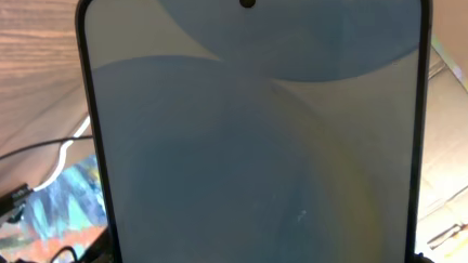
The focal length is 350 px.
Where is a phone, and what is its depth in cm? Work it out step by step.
Position in the image: (254, 161)
Endpoints: (96, 153), (421, 153)
Size in the image = 421 - 96 = 325 px
Actual size: about 7.7 cm
Depth = focal length * actual size / size in the image = 350 * 7.7 / 325 = 8.3 cm
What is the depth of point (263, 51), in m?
0.076
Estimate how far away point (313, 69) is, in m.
0.077
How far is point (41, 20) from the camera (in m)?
0.264
